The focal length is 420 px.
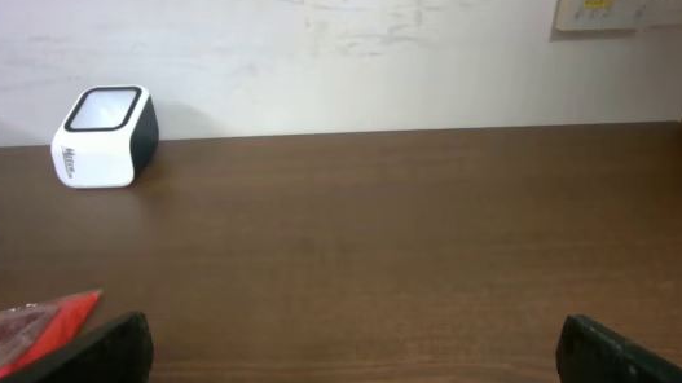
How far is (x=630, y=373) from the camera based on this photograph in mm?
70

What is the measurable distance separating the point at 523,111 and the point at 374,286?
17.08 inches

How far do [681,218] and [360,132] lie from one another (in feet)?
1.322

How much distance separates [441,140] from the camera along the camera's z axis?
60.3cm

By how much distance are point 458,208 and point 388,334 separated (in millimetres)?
190

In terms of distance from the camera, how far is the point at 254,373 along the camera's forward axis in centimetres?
28.5

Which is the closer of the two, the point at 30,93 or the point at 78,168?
the point at 78,168

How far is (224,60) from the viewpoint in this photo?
1.891ft

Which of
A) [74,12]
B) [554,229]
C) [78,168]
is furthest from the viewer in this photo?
[74,12]

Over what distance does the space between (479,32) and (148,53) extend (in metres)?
0.456

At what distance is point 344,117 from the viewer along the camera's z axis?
628 mm

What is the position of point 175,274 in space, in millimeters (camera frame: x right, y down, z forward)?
(-144, 73, 372)

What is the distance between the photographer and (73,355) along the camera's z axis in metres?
0.072

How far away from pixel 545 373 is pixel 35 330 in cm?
36.3

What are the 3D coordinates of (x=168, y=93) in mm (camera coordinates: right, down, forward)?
(-243, -139, 597)

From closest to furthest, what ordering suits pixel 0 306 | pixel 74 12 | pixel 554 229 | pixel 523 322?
pixel 523 322, pixel 0 306, pixel 554 229, pixel 74 12

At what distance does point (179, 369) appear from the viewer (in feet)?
0.948

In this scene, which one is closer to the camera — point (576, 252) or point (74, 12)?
point (576, 252)

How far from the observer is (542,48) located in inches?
23.24

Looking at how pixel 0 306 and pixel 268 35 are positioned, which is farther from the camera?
pixel 268 35

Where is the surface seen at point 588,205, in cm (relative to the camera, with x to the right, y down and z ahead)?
(27.2, 1.5, 45.2)

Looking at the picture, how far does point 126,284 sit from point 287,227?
5.97 inches

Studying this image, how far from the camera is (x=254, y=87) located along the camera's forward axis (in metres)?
0.598
